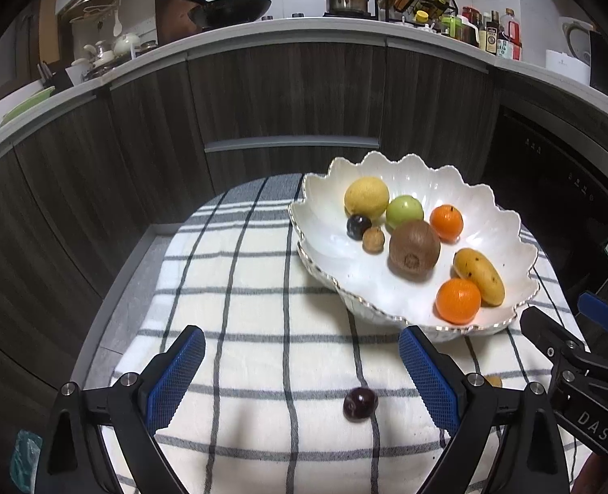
Report the depth value at the checked cloth @ (244, 291). No need to be exact. Tell me briefly.
Estimated at 252mm.
Give me the direct distance from the checked cloth @ (244, 291) to pixel (371, 264). No need to be exact. Tell me briefly.
I'd say 140mm.
The scalloped bowl @ (317, 222) closer than the dark plum @ (360, 403)? Yes or no?
No.
Estimate how far pixel (275, 275) lies from the dark plum @ (360, 403) in the physical scene. No need to be exact. Tell me briefly.
It comes to 161mm.
